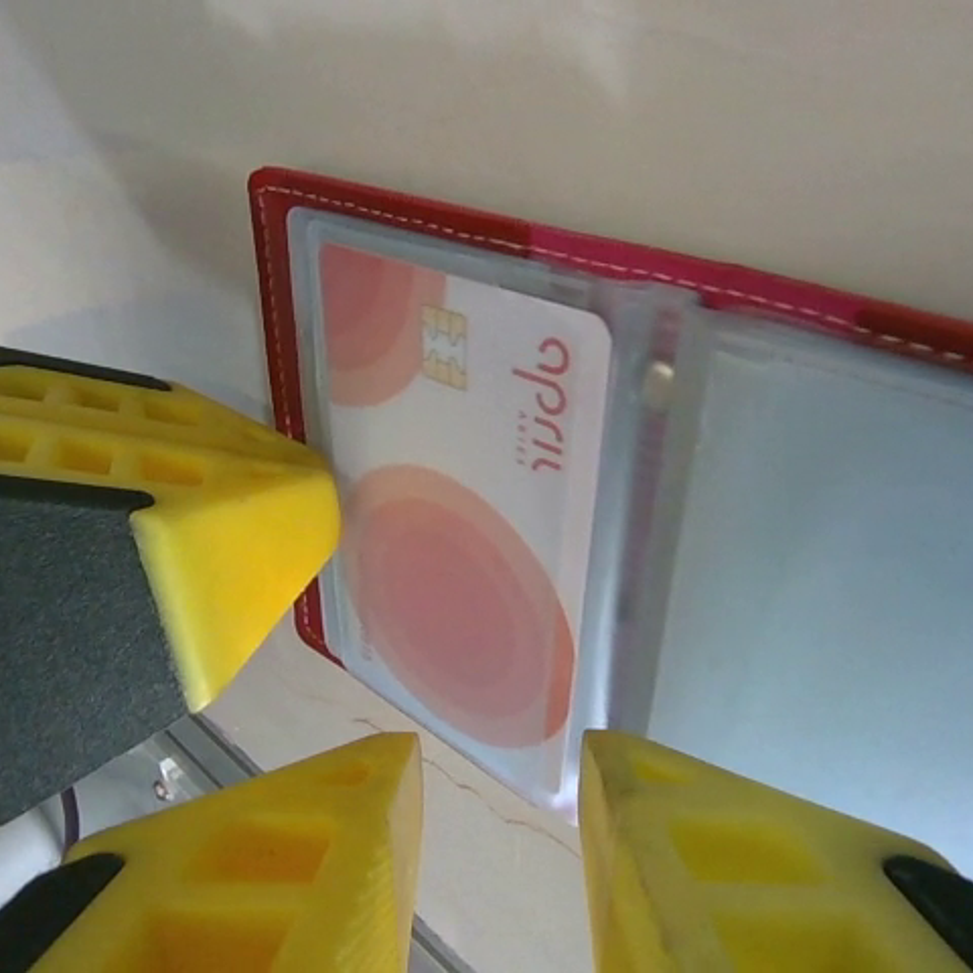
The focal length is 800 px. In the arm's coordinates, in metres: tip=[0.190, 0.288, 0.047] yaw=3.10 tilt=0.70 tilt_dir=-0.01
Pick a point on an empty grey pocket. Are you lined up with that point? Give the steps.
Empty grey pocket: pixel (880, 568)
Going straight down, the gripper lands at: (628, 655)
Offset right in the picture ≈ 0.029 m
Offset up in the picture ≈ 0.027 m
Picture right, in the arm's axes = (cos(yaw), sin(yaw)) = (cos(3.10), sin(3.10)) = (-0.999, 0.042)
Picture up, in the arm's axes = (-sin(yaw), cos(yaw)) = (-0.042, -0.999)
Move = offset right × picture right + offset up × picture up = 0.029 × (-0.999, 0.042) + 0.027 × (-0.042, -0.999) = (-0.030, -0.026) m
Target = tip + move = (0.190, 0.288) + (-0.030, -0.026) = (0.160, 0.262) m
Distance to move = √((-0.030)² + (-0.026)²) = 0.040 m
Lined up (within 0.02 m)? 0.040 ≥ 0.02, so no
